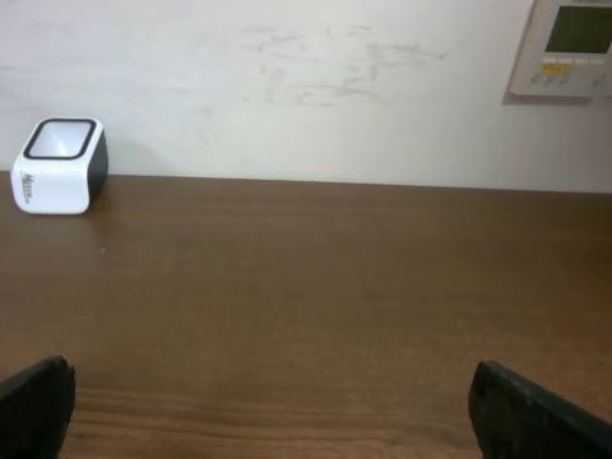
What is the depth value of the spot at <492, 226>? 55.8 centimetres
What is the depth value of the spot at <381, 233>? 51.6 centimetres
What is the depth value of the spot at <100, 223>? 48.2 centimetres
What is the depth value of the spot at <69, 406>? 9.0 centimetres
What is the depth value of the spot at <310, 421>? 28.0 centimetres
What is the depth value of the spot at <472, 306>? 40.5 centimetres
